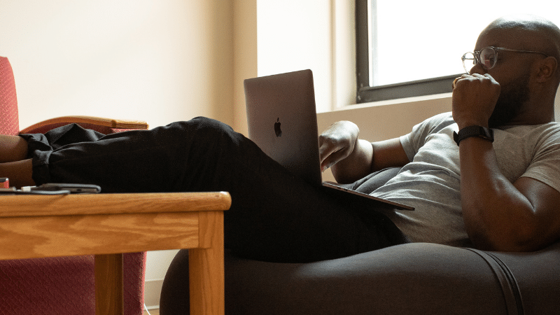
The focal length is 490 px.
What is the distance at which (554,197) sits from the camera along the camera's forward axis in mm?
952

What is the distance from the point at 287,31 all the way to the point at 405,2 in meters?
0.59

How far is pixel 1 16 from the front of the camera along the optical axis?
80.7 inches

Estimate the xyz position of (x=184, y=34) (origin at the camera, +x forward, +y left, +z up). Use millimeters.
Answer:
(2512, 493, 634)

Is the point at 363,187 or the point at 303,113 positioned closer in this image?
the point at 303,113

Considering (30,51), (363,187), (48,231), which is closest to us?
(48,231)

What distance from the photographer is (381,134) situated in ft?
5.96

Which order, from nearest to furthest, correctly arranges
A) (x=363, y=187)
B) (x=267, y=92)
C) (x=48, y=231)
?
1. (x=48, y=231)
2. (x=267, y=92)
3. (x=363, y=187)

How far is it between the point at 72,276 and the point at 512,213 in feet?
3.90

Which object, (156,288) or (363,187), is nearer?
(363,187)

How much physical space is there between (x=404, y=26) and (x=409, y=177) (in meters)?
1.33

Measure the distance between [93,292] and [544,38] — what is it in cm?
143

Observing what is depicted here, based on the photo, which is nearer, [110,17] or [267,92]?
[267,92]

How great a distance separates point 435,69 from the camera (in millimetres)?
2188

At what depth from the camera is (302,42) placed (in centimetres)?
247

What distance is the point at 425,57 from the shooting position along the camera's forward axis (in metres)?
2.23

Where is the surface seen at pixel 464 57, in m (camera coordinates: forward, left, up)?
(1.31, -0.50, 0.27)

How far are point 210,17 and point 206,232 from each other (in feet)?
7.22

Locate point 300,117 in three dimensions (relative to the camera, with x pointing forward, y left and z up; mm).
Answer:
(890, -38, 74)

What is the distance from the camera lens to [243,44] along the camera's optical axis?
2.54m

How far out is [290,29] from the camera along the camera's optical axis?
246cm

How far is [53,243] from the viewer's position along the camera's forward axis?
512 mm

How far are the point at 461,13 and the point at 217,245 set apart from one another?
1.85 m
